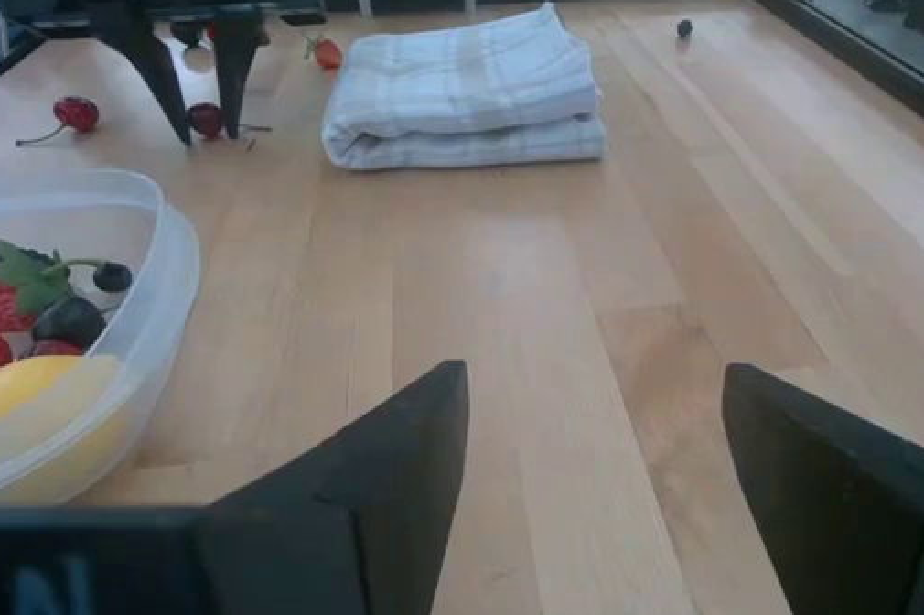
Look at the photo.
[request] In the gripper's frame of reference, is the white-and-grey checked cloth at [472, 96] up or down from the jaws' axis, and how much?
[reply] Move 4.8 cm up.
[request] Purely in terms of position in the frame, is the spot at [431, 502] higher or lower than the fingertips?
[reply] In the frame, the spot at [431, 502] appears lower than the fingertips.
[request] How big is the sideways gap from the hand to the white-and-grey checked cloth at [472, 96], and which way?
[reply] Looks like 4.8 cm left.
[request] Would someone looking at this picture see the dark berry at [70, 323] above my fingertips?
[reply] Yes.
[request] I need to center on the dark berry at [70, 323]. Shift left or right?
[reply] Left, judging by the image.
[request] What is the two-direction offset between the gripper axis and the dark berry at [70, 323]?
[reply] The gripper should go 19.6 cm left and 3.4 cm down.
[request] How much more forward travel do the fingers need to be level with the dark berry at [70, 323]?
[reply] Still 12.1 cm.
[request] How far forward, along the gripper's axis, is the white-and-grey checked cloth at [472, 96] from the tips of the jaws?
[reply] Estimated 28.3 cm.
